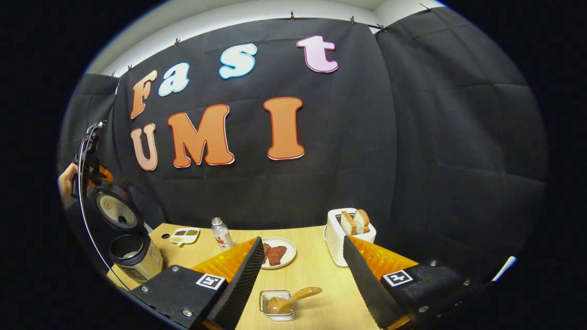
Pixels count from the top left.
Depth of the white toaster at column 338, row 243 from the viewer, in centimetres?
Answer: 45.7 centimetres
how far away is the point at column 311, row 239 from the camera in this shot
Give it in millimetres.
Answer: 668 millimetres
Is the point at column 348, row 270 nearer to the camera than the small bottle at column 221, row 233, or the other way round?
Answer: the point at column 348, row 270
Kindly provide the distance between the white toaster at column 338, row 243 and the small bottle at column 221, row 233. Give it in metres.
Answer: 0.414 metres
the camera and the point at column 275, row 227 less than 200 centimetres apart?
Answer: yes
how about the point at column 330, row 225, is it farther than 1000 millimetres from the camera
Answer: no
